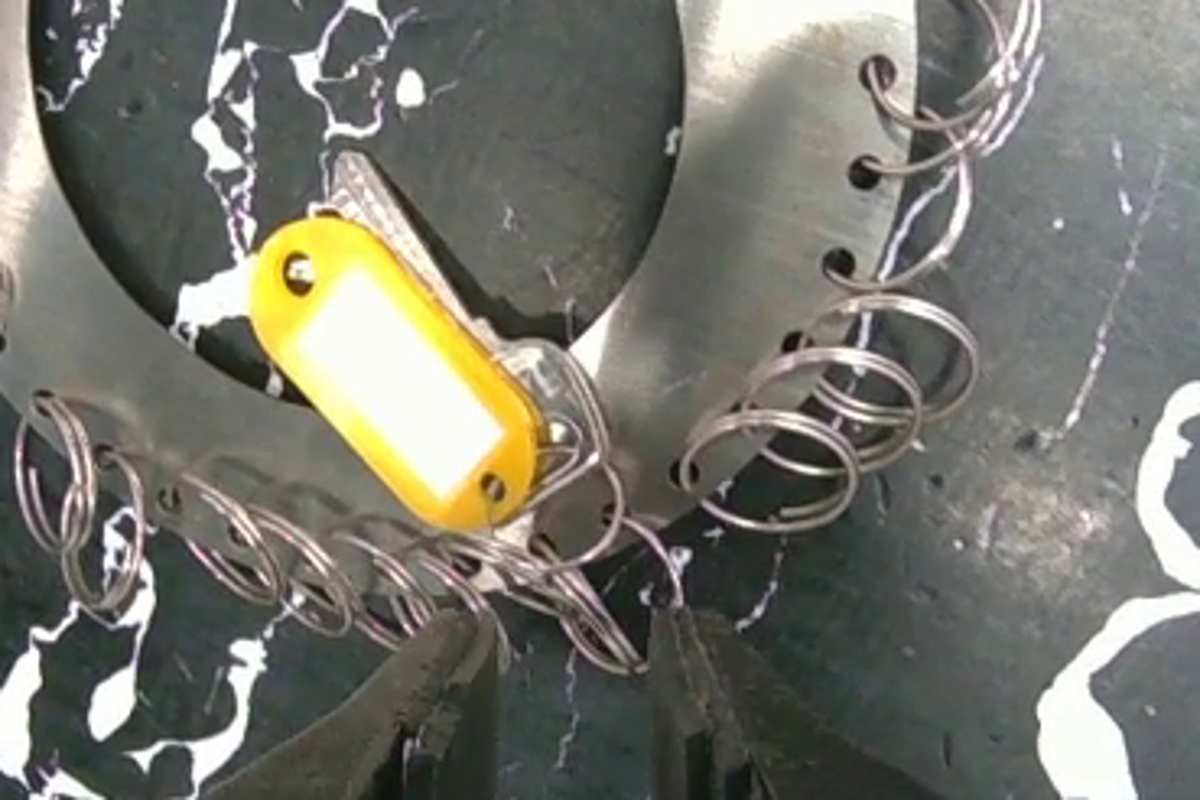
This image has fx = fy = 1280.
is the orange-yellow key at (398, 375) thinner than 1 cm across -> no
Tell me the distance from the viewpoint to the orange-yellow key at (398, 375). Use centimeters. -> 16.8 cm or so.
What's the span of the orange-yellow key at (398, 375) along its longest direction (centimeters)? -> My estimate is 4.8 cm.
